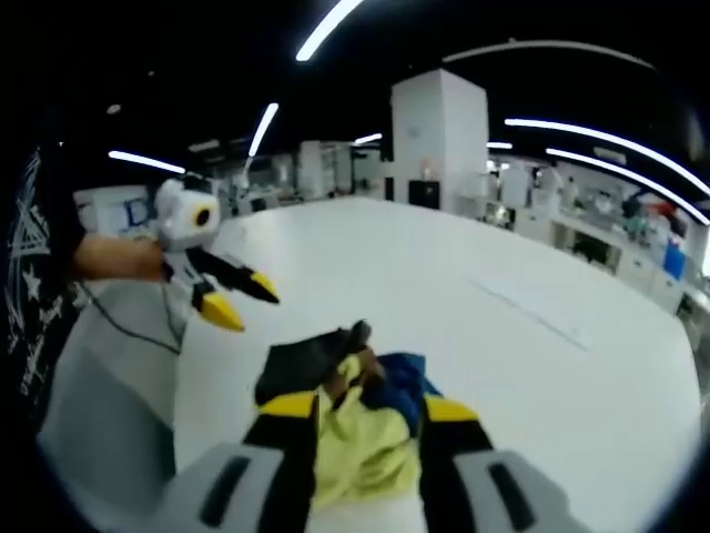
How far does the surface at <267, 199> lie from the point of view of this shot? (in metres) Approx. 4.80 m
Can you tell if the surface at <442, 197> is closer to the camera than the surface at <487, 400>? Nope
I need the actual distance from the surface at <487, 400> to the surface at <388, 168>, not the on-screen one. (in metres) Approx. 3.45 m
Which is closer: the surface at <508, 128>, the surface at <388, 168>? The surface at <388, 168>
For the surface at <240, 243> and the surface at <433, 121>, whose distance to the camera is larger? The surface at <433, 121>
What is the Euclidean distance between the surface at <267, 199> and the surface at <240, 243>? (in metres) Approx. 4.76 m
